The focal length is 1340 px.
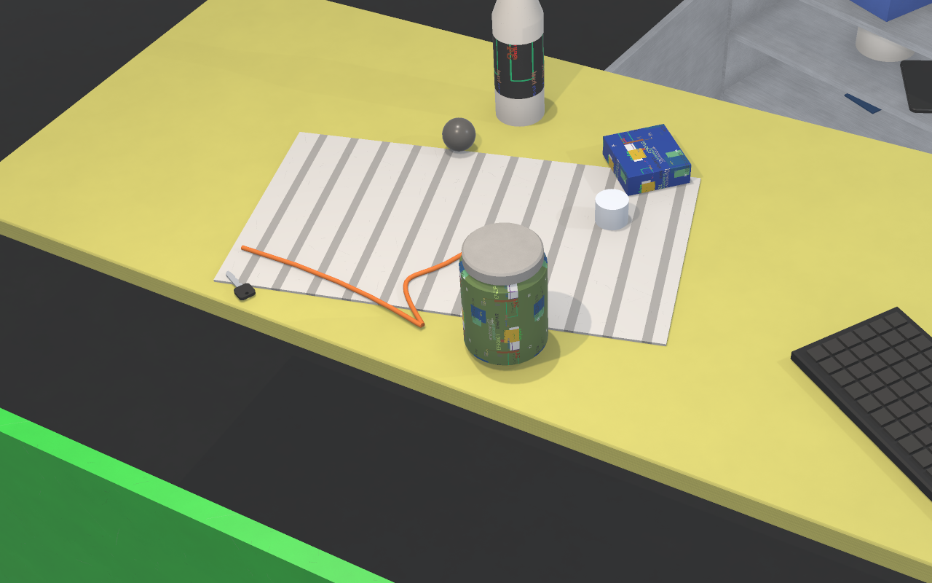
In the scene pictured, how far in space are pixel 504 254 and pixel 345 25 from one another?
676mm

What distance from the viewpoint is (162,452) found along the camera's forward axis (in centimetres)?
251.2

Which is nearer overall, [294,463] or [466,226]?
[466,226]

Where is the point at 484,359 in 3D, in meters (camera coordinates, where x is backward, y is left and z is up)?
(-1.324, -0.018, -0.067)

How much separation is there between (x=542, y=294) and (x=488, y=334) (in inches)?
2.56

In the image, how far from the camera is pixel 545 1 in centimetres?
364.8

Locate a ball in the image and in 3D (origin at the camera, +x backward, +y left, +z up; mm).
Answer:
[459,134], at (-1566, 8, 183)

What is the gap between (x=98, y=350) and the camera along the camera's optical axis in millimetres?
2722

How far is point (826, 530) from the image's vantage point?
1175 millimetres

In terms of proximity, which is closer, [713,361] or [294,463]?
[713,361]

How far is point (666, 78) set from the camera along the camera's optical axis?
2351 mm

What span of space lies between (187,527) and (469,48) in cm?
90.3

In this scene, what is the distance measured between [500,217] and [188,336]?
4.565 feet

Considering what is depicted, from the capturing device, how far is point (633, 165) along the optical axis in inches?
59.57

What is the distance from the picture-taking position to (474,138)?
1.580 metres

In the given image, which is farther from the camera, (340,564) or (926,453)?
(926,453)

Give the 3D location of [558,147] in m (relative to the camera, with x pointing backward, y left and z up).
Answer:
(-1.596, -0.109, 0.171)

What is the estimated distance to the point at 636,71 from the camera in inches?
88.26
